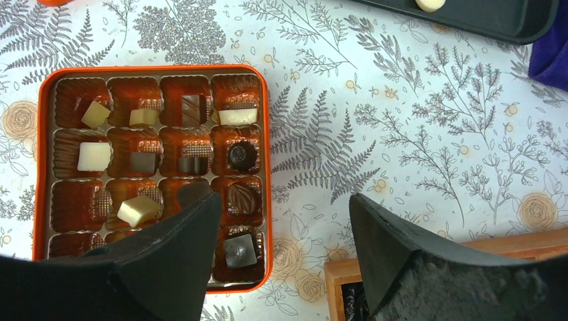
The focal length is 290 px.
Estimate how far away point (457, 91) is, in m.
0.302
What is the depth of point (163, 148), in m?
0.264
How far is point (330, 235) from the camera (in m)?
0.286
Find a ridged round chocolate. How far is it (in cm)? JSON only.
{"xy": [241, 195], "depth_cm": 26.9}
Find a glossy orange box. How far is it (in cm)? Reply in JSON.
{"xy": [80, 196], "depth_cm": 25.2}
